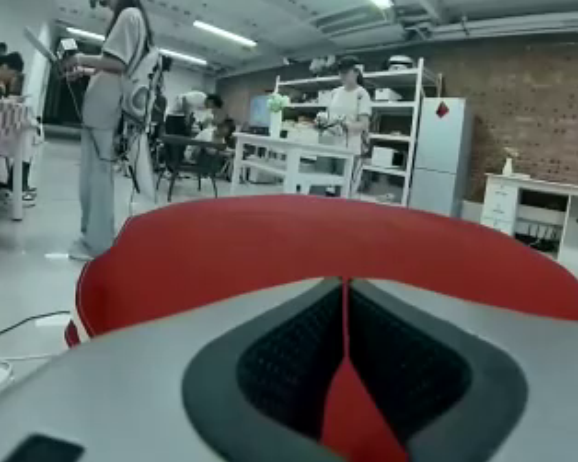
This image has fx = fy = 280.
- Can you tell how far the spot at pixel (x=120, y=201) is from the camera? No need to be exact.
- 9ft
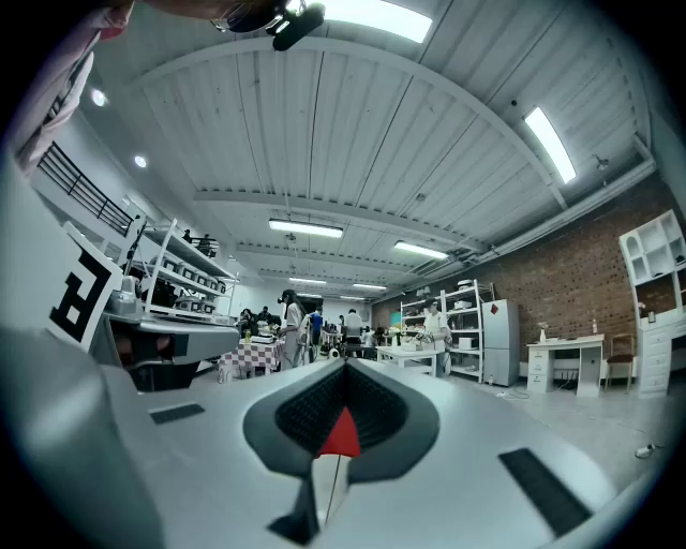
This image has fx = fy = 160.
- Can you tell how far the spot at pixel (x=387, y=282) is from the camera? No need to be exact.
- 18ft
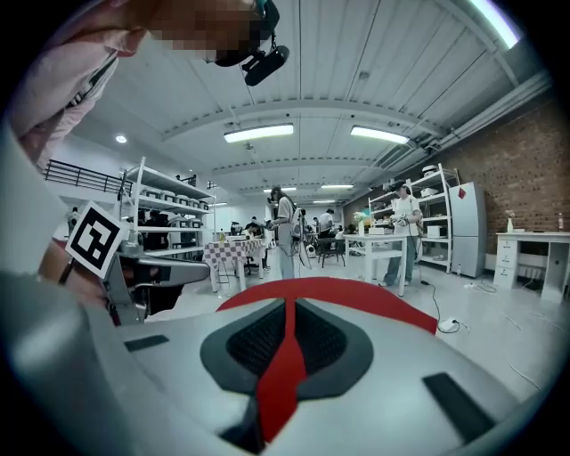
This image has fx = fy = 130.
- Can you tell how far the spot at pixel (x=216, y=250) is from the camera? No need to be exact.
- 6ft
